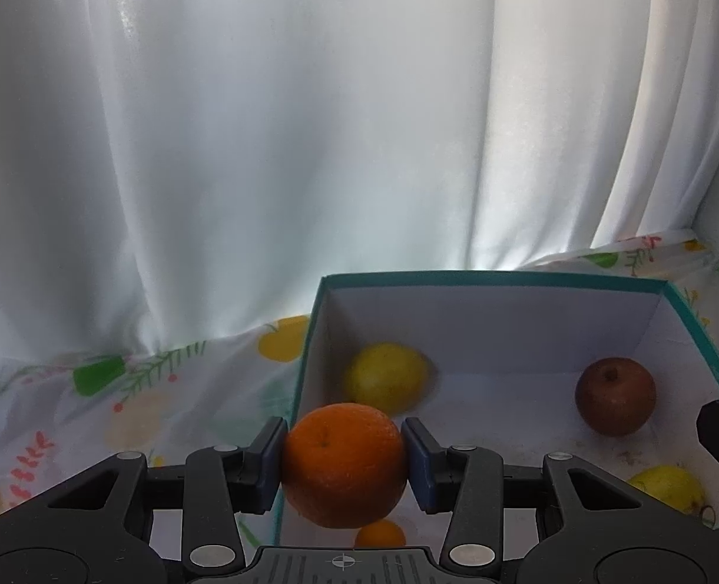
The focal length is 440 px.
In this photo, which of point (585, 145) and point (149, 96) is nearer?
point (149, 96)

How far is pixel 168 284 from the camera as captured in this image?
1.152 feet

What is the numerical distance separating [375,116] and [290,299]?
0.191 metres

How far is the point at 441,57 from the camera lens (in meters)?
0.302

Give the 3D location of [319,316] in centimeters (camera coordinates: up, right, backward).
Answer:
(-1.7, -2.7, -29.8)

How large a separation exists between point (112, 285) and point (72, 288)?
3.8 cm

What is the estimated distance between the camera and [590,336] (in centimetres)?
33.3

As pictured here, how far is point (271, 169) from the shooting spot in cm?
32.8

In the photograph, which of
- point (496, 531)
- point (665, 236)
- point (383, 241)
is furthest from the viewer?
point (665, 236)

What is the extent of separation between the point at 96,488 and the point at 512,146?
40.1 cm

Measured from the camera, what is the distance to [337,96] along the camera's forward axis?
30.6 centimetres

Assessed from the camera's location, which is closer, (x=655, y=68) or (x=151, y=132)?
(x=151, y=132)

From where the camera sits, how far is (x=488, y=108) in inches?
13.49

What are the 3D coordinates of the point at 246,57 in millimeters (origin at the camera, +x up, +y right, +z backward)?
(162, -75, -264)

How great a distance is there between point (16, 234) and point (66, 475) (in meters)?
0.210

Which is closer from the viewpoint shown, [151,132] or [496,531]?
[496,531]

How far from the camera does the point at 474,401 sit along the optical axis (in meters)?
0.348

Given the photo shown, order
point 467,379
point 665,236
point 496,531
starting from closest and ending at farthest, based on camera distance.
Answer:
point 496,531 → point 467,379 → point 665,236

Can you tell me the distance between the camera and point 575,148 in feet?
1.276

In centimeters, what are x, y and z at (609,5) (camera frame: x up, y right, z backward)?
(26.0, 22.6, -28.4)

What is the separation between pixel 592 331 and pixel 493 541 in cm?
31.8

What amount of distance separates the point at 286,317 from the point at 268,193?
14.0cm

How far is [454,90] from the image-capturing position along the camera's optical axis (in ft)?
1.064
